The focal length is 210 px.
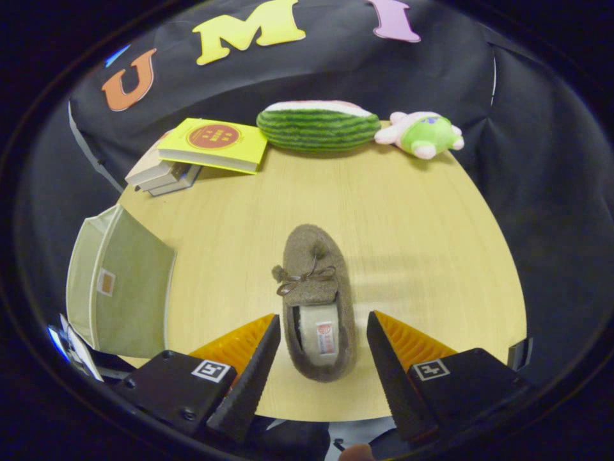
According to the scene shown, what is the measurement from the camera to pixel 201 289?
0.317 metres

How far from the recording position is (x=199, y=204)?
1.490 ft

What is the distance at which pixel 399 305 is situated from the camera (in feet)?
0.829

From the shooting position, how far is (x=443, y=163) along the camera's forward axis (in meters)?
0.428

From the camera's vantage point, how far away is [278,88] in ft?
1.675

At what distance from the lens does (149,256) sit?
30.3 cm

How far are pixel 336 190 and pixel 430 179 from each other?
0.214 m

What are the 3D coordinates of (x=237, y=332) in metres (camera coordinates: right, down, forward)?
(-0.046, 0.073, 0.114)

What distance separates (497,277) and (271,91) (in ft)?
2.619

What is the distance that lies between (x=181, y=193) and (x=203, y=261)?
28.4 cm

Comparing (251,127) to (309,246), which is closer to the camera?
(309,246)

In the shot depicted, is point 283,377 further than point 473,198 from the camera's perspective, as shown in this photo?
No

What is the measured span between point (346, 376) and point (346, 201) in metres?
0.332

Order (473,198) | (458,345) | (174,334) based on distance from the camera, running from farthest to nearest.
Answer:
1. (473,198)
2. (174,334)
3. (458,345)

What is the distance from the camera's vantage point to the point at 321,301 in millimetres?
215

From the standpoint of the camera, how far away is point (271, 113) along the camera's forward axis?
1.320 feet

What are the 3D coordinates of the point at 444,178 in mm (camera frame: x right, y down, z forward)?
(310, -142, 390)

